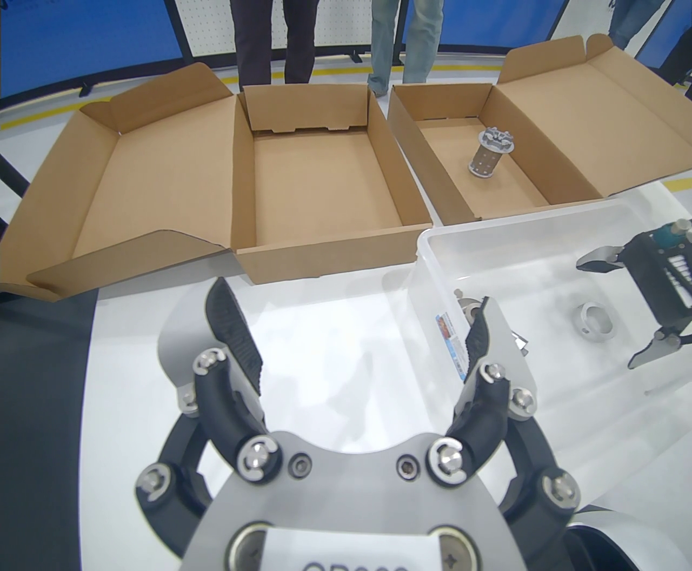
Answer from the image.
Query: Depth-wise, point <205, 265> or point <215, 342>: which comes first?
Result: Point <215, 342>.
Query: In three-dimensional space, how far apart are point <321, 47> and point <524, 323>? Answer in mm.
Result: 2054 millimeters.
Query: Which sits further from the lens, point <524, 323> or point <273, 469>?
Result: Point <524, 323>.
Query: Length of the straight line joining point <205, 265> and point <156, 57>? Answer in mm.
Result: 1796 millimeters.
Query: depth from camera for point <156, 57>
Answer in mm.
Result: 1306 millimeters.
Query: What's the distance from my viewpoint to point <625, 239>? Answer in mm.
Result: 296 millimeters.
